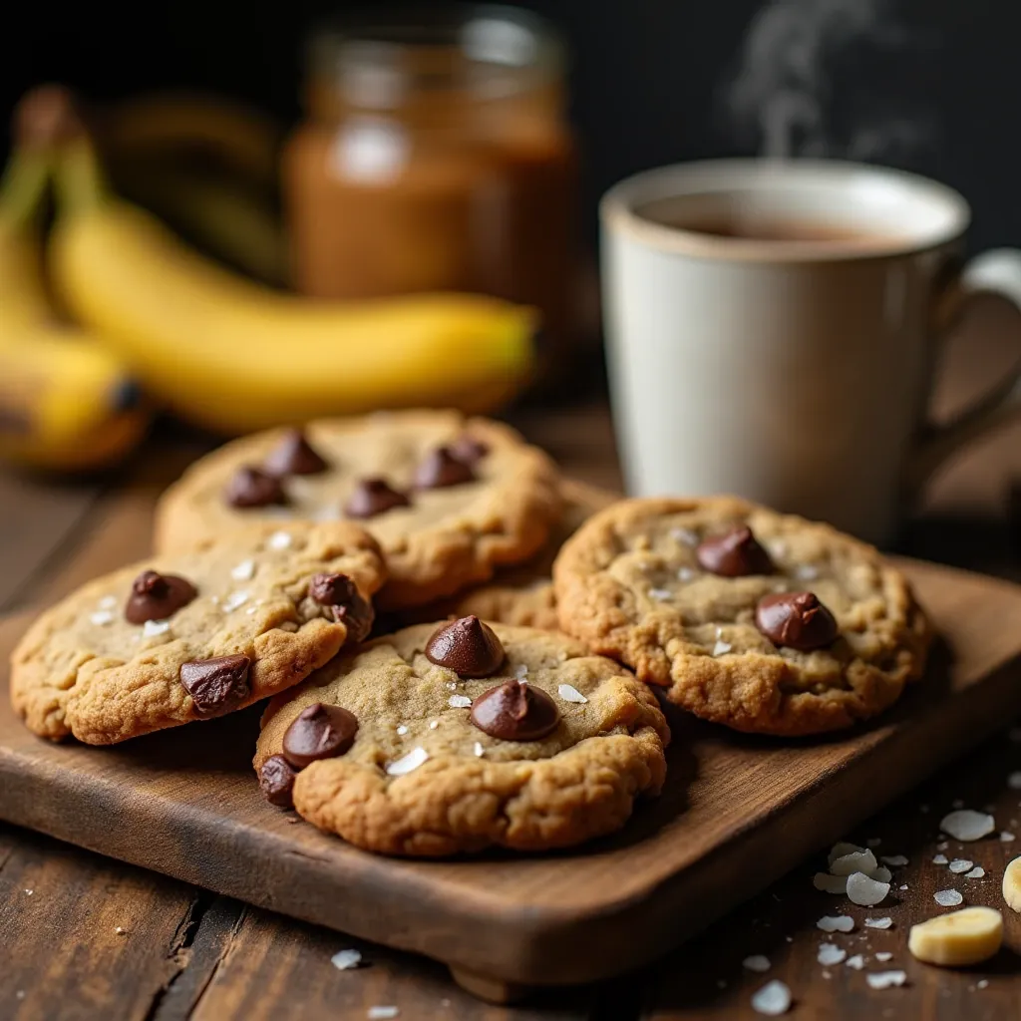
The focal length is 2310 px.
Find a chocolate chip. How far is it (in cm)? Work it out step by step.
Position in the image: (515, 712)
Endpoints: (472, 709), (559, 715)
Span in the image = √((559 - 472)² + (715 - 709)²) = 87 px
True span ≈ 1.8 cm
Distance from the camera = focal length × true span / span in the image = 2310 × 1.8 / 87 = 47.8 cm
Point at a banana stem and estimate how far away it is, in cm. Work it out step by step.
Position in the image: (81, 177)
Endpoints: (79, 136), (83, 211)
Span in the image = √((83 - 79)² + (211 - 136)²) = 75 px
True span ≈ 2.6 cm
Distance from the camera = focal length × true span / span in the image = 2310 × 2.6 / 75 = 80.1 cm
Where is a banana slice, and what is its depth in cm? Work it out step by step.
Position in the image: (958, 937)
Endpoints: (907, 947), (1003, 928)
Span in the image = √((1003 - 907)² + (947 - 928)²) = 98 px
True span ≈ 1.9 cm
Distance from the camera = focal length × true span / span in the image = 2310 × 1.9 / 98 = 44.8 cm
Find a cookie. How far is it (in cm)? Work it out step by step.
Position in the image: (466, 743)
Endpoints: (257, 747), (668, 737)
Span in the image = √((668 - 257)² + (747 - 737)²) = 411 px
True span ≈ 8.4 cm
Distance from the camera = focal length × true span / span in the image = 2310 × 8.4 / 411 = 47.2 cm
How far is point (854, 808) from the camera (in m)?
0.496
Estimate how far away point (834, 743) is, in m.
0.499
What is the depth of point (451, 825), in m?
0.451
